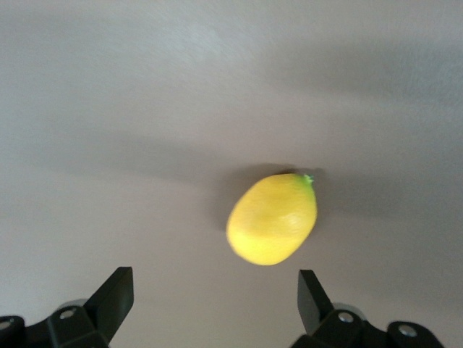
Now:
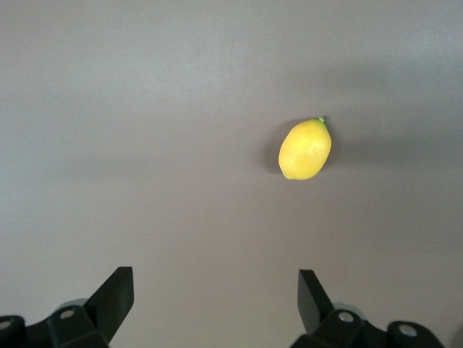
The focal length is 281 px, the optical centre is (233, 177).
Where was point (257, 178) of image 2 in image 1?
[199, 233]
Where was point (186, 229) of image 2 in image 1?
[96, 275]
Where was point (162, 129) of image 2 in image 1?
[64, 136]
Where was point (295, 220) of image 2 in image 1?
[246, 297]
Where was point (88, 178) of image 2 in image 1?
out of view
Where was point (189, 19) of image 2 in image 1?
out of view
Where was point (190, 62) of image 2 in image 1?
[110, 39]
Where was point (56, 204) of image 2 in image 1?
out of view
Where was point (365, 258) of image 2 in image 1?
out of view
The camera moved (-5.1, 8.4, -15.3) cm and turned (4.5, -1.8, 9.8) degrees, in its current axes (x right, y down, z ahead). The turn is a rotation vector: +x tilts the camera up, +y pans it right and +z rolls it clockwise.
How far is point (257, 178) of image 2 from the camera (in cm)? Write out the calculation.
Match in image 1: (199, 233)
Lens distortion: small
Corrected for the turn = (199, 233) rotated by (-4.5, 1.8, -9.8) degrees = (219, 260)
Parallax in y = 260 - 178 = 82 px
Pixels from centre = 260 - 177 = 83 px
Depth = (focal length · move down - pixels from centre · move ahead) / parallax = (281 · 8.4 - 83 · (-15.3)) / 82 = (2360.4 - (-1269.9)) / 82 = 3630.3 / 82 = 44.3 cm
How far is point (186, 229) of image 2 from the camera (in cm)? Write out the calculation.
Match in image 1: (96, 275)
Lens distortion: small
Corrected for the turn = (96, 275) rotated by (-4.5, 1.8, -9.8) degrees = (123, 321)
Parallax in y = 321 - 229 = 92 px
Pixels from centre = 321 - 177 = 144 px
Depth = (focal length · move down - pixels from centre · move ahead) / parallax = (281 · 8.4 - 144 · (-15.3)) / 92 = (2360.4 - (-2203.2)) / 92 = 4563.6 / 92 = 49.6 cm
